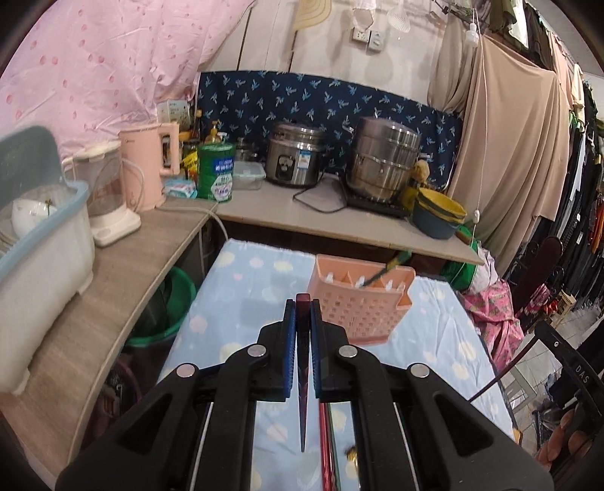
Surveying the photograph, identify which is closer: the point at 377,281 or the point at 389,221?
the point at 377,281

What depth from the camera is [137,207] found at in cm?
53.5

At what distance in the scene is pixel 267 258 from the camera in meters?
0.559

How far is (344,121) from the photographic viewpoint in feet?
3.418

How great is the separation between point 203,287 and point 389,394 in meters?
0.458

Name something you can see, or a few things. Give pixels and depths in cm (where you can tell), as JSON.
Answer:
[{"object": "dark red lacquered chopstick", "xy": [302, 400]}, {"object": "pale blue dotted cloth", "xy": [242, 295], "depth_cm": 44.4}, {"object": "pink perforated plastic utensil basket", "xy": [362, 306], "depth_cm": 34.2}]

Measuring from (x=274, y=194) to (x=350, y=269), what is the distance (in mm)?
583

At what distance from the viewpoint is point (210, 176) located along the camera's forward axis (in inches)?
26.08

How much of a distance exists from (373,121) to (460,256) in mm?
624

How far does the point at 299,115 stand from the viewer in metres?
1.035

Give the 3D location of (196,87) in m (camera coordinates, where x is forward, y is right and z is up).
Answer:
(0.930, -0.566, 0.837)

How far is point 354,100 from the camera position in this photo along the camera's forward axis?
0.974 metres

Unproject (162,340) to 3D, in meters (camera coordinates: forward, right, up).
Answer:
(0.496, -0.371, -0.252)

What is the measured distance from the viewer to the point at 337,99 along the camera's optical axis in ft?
3.196

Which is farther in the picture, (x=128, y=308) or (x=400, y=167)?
(x=400, y=167)

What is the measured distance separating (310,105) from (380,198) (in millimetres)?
585

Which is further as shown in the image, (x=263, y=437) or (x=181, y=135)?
(x=181, y=135)

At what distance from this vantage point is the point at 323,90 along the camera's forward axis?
0.953 m
